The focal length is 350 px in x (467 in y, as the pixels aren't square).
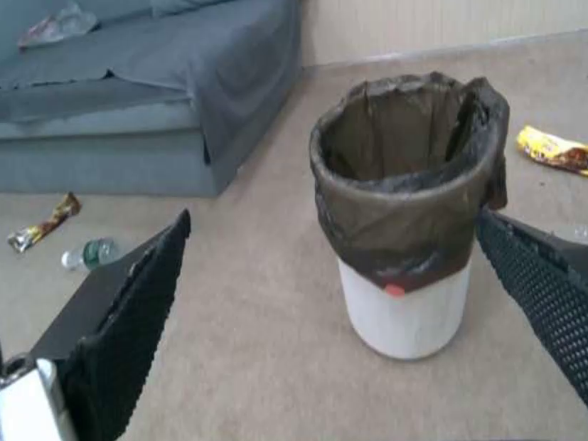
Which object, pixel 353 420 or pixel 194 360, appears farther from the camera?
pixel 194 360

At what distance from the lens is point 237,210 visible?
946mm

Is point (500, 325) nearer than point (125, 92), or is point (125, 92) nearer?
point (500, 325)

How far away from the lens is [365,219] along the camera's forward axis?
0.411 meters

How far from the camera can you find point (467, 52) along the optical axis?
1345 mm

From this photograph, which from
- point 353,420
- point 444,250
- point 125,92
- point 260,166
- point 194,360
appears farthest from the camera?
point 260,166

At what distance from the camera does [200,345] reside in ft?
2.138

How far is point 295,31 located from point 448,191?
46.11 inches

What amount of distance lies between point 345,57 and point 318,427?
1323mm

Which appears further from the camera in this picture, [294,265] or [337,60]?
[337,60]

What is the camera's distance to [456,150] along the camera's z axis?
0.549 m

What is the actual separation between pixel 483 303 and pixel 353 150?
0.290 m

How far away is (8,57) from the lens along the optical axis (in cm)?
159.0

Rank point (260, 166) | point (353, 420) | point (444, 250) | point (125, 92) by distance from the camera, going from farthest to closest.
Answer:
1. point (260, 166)
2. point (125, 92)
3. point (353, 420)
4. point (444, 250)

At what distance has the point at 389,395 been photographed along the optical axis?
1.682 feet

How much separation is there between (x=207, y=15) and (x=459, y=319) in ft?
3.659

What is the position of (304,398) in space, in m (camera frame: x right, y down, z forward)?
(0.016, 0.206, 0.540)

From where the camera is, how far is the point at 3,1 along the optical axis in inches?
63.34

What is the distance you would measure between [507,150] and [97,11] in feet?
5.827

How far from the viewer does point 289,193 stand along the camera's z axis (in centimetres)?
95.2

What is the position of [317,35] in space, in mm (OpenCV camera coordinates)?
(104, -617, 1548)

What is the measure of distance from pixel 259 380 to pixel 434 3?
129.3cm

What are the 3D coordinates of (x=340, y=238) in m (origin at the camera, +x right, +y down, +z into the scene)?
(0.060, 0.018, 0.451)
